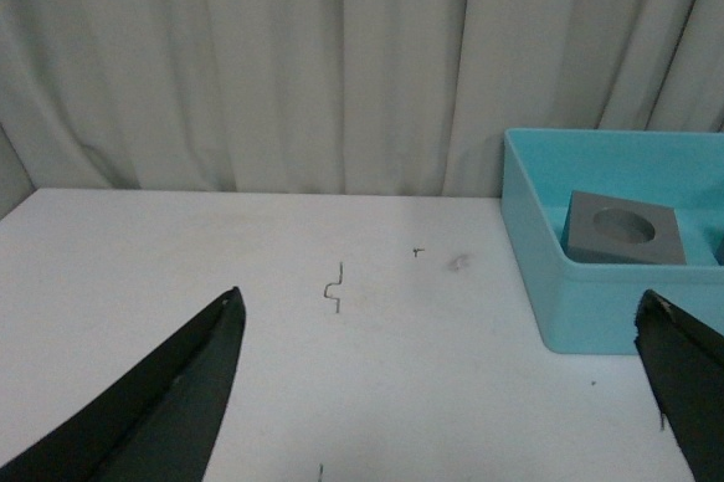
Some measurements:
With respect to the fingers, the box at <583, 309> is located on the right.
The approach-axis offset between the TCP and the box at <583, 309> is 20.4cm.
